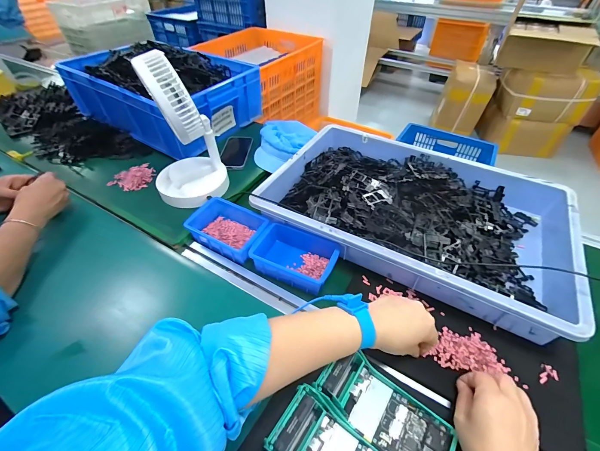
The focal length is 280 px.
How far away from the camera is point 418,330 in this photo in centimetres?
35.0

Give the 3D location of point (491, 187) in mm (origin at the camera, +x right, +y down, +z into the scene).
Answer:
(426, -85, 631)

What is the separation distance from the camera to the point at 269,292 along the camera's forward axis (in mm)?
504

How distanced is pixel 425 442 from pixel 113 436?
0.332 metres

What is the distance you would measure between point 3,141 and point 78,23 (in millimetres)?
1376

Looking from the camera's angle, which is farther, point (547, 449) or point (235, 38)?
point (235, 38)

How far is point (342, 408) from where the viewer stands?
32.8cm

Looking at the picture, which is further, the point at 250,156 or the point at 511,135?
the point at 511,135

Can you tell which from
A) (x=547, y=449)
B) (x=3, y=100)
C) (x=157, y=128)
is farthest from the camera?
(x=3, y=100)

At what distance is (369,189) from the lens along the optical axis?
592 millimetres

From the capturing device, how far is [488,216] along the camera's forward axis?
574mm

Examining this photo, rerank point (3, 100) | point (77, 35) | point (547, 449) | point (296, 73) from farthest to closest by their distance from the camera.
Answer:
1. point (77, 35)
2. point (296, 73)
3. point (3, 100)
4. point (547, 449)

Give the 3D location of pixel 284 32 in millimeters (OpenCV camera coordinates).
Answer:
(-75, -930, 1364)

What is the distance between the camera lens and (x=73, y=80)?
72.8 centimetres

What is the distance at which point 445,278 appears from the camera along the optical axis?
0.424m

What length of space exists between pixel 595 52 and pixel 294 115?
1.974m

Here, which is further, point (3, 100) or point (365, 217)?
point (3, 100)

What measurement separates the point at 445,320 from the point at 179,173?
0.628 meters

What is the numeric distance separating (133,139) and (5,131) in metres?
0.347

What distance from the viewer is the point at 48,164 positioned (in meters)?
0.708

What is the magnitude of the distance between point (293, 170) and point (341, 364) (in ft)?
1.394

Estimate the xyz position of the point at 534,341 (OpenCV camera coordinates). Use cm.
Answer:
(34.6, 17.1, 41.9)

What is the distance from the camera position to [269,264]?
1.647 feet
